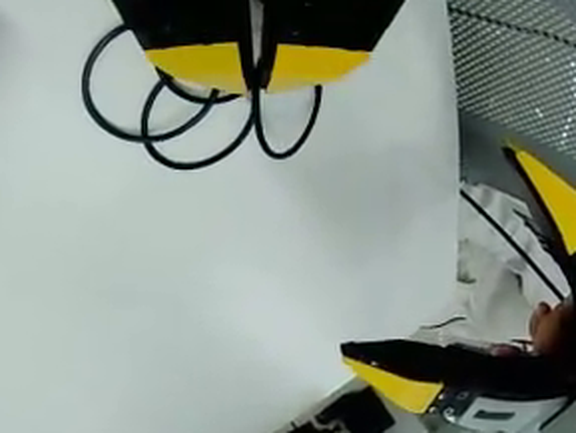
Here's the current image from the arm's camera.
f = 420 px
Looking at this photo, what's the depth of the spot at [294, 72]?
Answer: 9.5 cm
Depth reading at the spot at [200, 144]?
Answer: 15.1 cm
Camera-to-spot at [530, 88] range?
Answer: 20.6 cm
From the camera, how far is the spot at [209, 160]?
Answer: 15.8 cm
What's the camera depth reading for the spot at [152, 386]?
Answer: 24.4 cm
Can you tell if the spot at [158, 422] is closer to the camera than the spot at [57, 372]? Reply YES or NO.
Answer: NO
